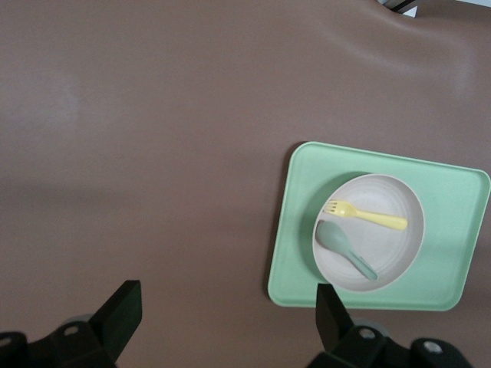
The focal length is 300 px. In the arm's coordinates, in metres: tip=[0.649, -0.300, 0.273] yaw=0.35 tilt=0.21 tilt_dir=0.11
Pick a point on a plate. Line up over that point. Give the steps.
Plate: at (389, 249)
Going straight down, the gripper lands at: (202, 204)
Gap right in the image ≈ 0.307 m
Gap up in the image ≈ -0.094 m
Image right, in the arm's axes = (cos(yaw), sin(yaw)) = (cos(0.35), sin(0.35)) = (0.939, 0.343)
Image up, in the arm's axes = (-sin(yaw), cos(yaw)) = (-0.343, 0.939)
Move = gap right × image right + gap up × image up = 0.307 × (0.939, 0.343) + (-0.094) × (-0.343, 0.939) = (0.321, 0.017) m
New position = tip + move = (0.649, -0.300) + (0.321, 0.017) = (0.970, -0.283) m
Distance to move = √(0.321² + 0.017²) = 0.321 m
Lined up already (within 0.02 m)? 0.321 ≥ 0.02, so no
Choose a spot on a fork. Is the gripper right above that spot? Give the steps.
Fork: at (341, 208)
Going straight down, the gripper lands at: (202, 204)
Gap right in the image ≈ 0.216 m
Gap up in the image ≈ -0.017 m
Image right, in the arm's axes = (cos(yaw), sin(yaw)) = (cos(0.35), sin(0.35)) = (0.939, 0.343)
Image up, in the arm's axes = (-sin(yaw), cos(yaw)) = (-0.343, 0.939)
Move = gap right × image right + gap up × image up = 0.216 × (0.939, 0.343) + (-0.017) × (-0.343, 0.939) = (0.209, 0.058) m
New position = tip + move = (0.649, -0.300) + (0.209, 0.058) = (0.858, -0.242) m
Distance to move = √(0.209² + 0.058²) = 0.217 m
Lined up (within 0.02 m)? 0.217 ≥ 0.02, so no
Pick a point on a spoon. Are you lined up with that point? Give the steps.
Spoon: at (331, 237)
Going straight down, the gripper lands at: (202, 204)
Gap right in the image ≈ 0.194 m
Gap up in the image ≈ -0.059 m
Image right, in the arm's axes = (cos(yaw), sin(yaw)) = (cos(0.35), sin(0.35)) = (0.939, 0.343)
Image up, in the arm's axes = (-sin(yaw), cos(yaw)) = (-0.343, 0.939)
Move = gap right × image right + gap up × image up = 0.194 × (0.939, 0.343) + (-0.059) × (-0.343, 0.939) = (0.202, 0.011) m
New position = tip + move = (0.649, -0.300) + (0.202, 0.011) = (0.851, -0.289) m
Distance to move = √(0.202² + 0.011²) = 0.202 m
Lined up (within 0.02 m)? 0.202 ≥ 0.02, so no
